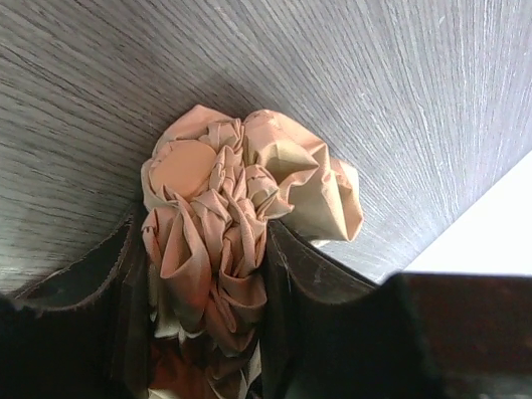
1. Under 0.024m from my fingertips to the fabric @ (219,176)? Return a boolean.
False
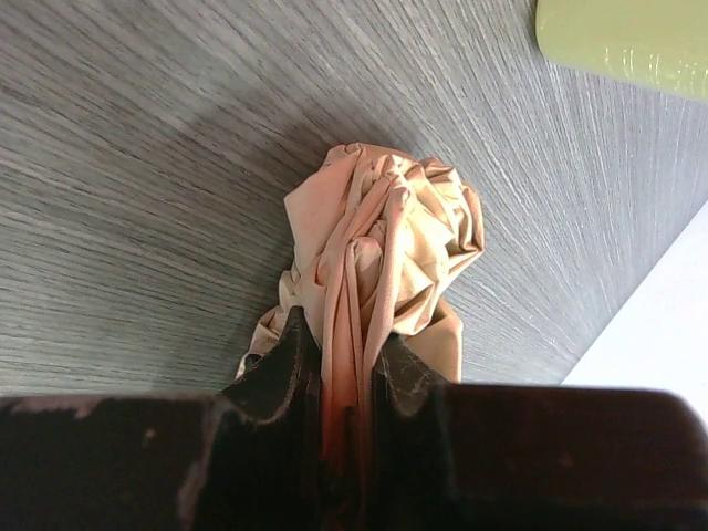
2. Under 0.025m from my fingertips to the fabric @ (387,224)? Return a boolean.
False
